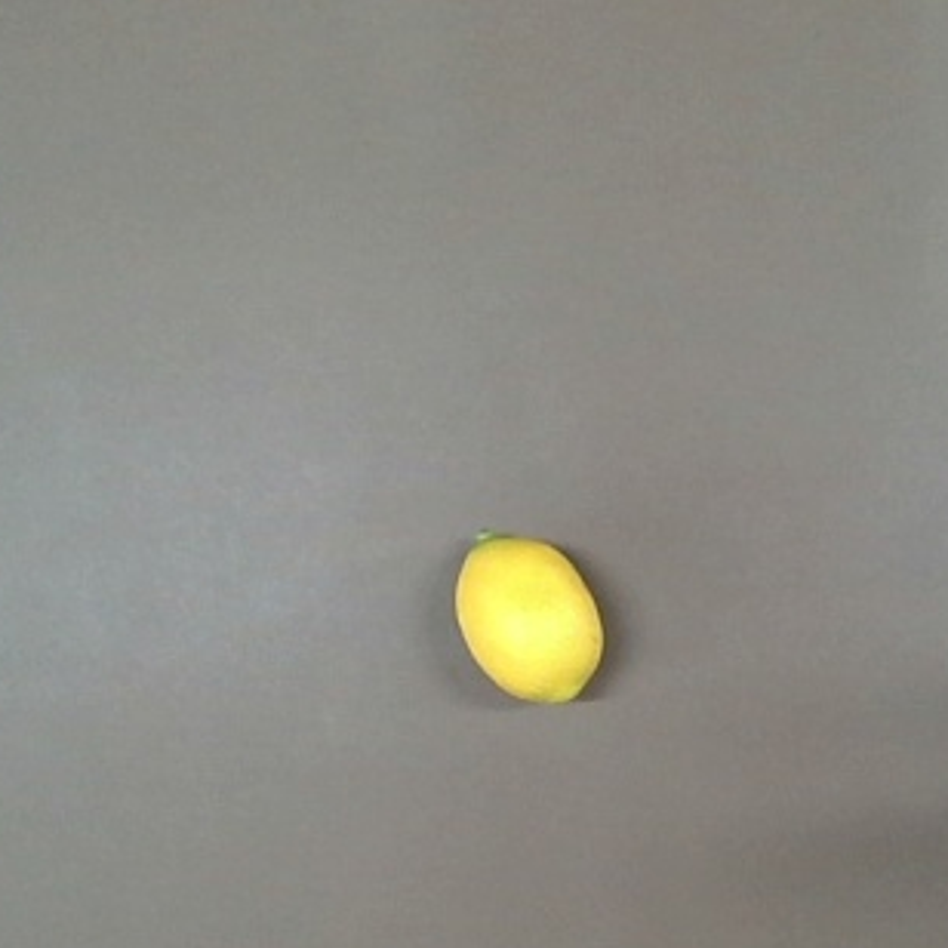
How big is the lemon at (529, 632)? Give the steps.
True size ≈ 7.7 cm
Endpoints: (529, 540), (529, 700)
Apparent size = 700 − 540 = 160 px
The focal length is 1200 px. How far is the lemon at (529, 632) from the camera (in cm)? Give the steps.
Depth = focal length × true size / apparent size = 1200 × 7.7 / 160 = 57.8 cm
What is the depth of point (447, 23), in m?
0.61
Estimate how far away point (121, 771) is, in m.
0.62
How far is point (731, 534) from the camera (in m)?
0.61
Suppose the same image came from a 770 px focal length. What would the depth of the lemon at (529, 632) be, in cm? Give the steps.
Depth = focal length × true size / apparent size = 770 × 7.7 / 160 = 37.1 cm
